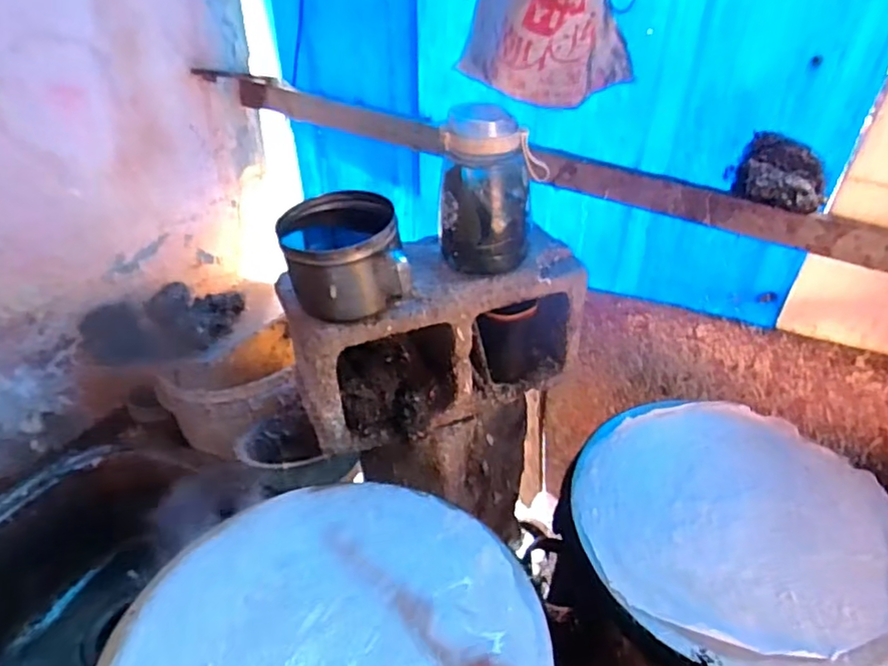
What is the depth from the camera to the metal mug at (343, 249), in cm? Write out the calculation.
Opposite edges: (327, 193), (363, 319)
Physical span across the line of sight ≈ 14.7 cm
Apparent span = √((363 - 327)² + (319 - 193)²) = 131 px
Focal length ≈ 620 px
Depth = focal length × physical span / apparent span = 620 × 14.7 / 131 = 69.6 cm
